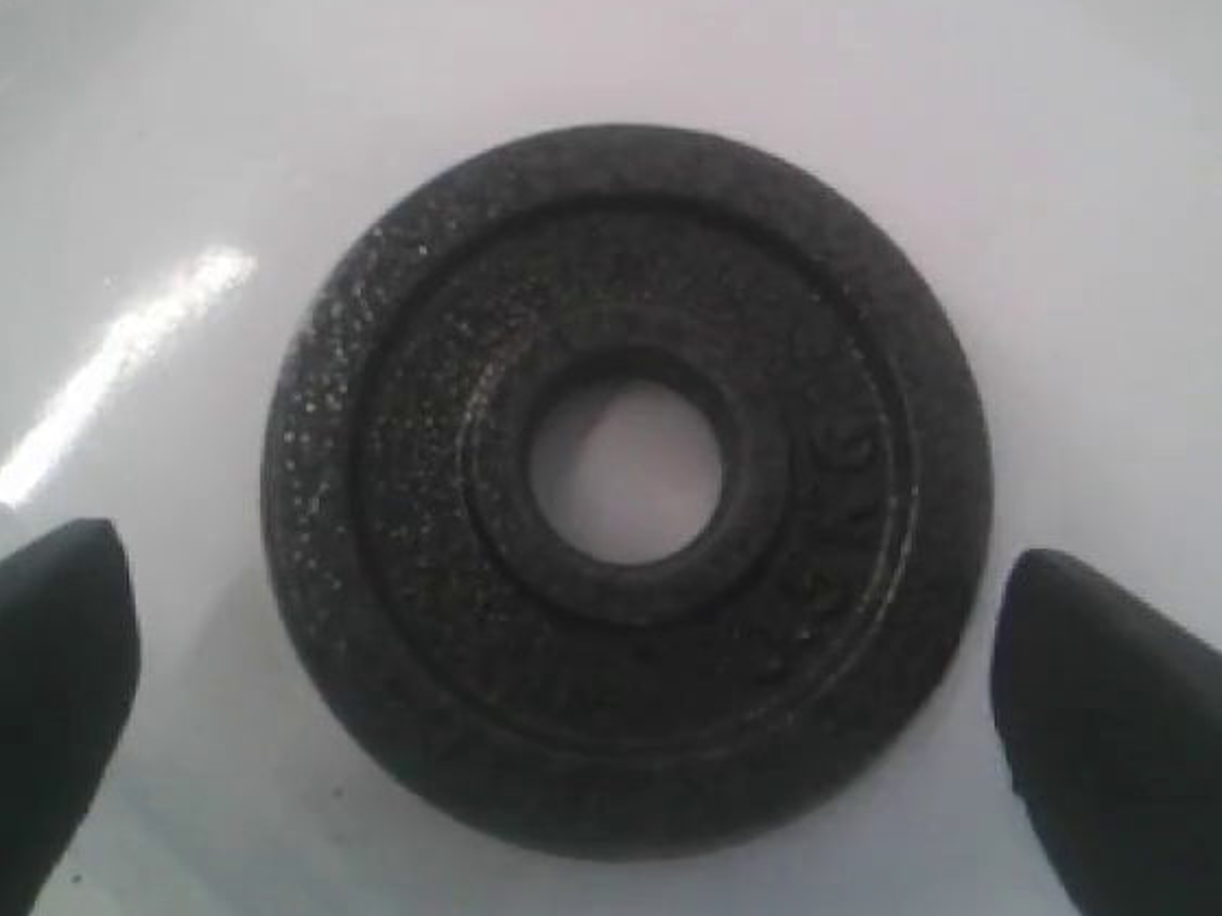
> Judging by the image, how wide do you think the disc @ (580, 702) is?
a) 16 cm b) 5 cm c) 9 cm
c)
